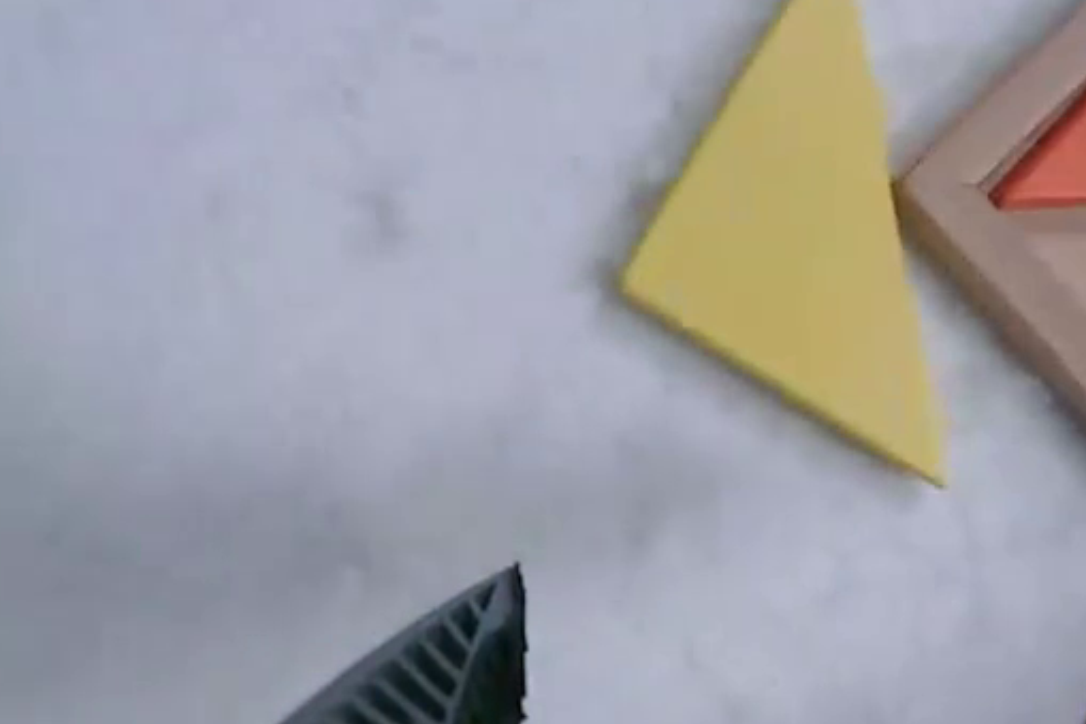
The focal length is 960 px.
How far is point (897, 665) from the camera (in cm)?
17.9
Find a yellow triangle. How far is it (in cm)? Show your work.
Pixel: (805, 235)
Edge pixels: (630, 250), (893, 202)
Span in pixels = √((893 - 630)² + (250 - 202)²) = 267 px
Actual span ≈ 4.7 cm
Depth = focal length · actual span / span in pixels = 960 · 4.7 / 267 = 16.9 cm
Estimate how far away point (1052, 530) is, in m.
0.178
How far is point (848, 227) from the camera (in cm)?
16.9
